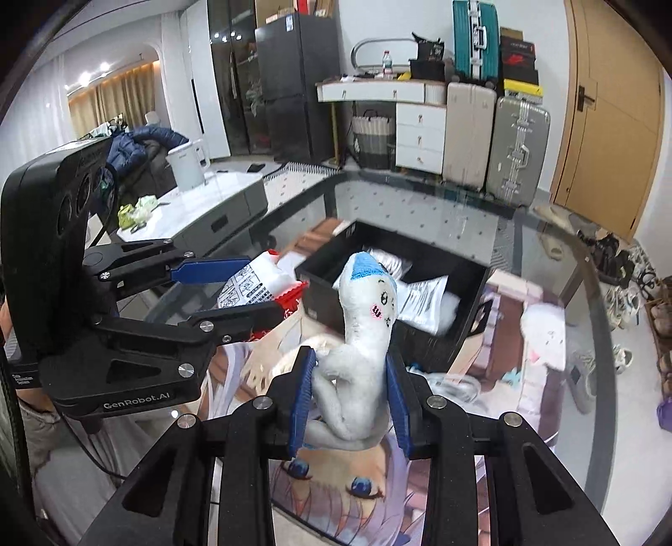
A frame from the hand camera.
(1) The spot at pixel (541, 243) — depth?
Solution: 0.45 m
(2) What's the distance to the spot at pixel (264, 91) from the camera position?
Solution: 1.69 m
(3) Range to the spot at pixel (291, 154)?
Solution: 2.06 m
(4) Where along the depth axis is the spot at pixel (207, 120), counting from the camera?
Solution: 2.27 m
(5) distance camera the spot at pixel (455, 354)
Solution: 0.19 m
